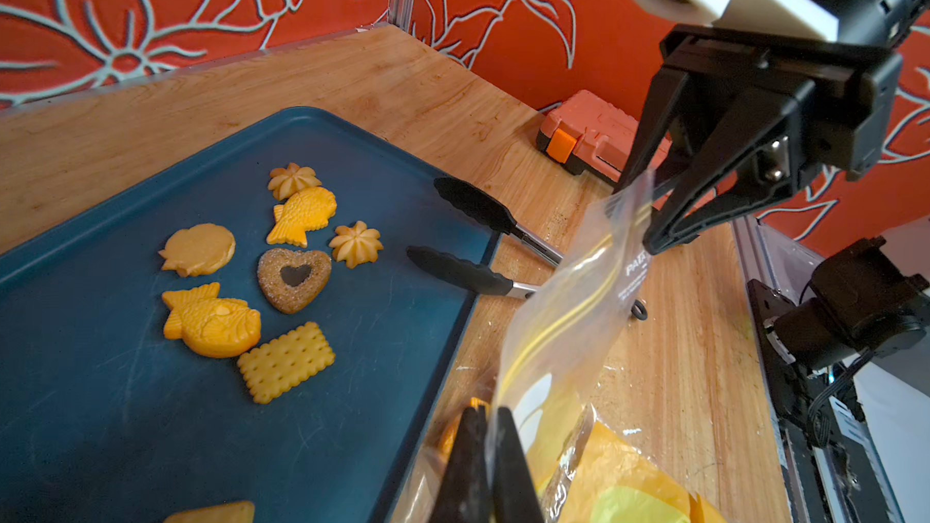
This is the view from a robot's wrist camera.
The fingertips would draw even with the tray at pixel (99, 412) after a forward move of 2in.
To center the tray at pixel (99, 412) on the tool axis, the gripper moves 8in left and 3in down.
